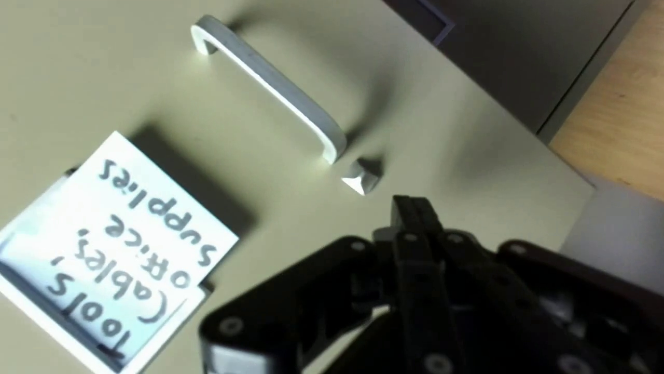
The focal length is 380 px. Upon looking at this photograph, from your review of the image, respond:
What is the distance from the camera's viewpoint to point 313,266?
0.114 meters

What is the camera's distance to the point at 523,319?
0.272 feet

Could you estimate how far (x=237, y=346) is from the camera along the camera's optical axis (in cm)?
8.4

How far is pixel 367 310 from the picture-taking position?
0.125m

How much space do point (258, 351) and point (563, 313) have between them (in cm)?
8.3

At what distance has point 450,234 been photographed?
0.444 ft

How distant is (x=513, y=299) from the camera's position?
9.1 centimetres

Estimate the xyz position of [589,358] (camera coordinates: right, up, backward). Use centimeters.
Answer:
(4.7, -3.1, -7.0)

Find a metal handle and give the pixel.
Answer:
[270, 83]

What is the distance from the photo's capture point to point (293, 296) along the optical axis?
0.328ft

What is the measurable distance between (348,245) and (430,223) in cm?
4.0

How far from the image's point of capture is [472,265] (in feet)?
0.356

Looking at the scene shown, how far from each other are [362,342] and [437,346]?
0.020m

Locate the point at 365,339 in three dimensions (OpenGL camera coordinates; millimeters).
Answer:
(7, -35, -88)

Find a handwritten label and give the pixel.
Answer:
(121, 223)

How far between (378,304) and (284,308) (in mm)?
41
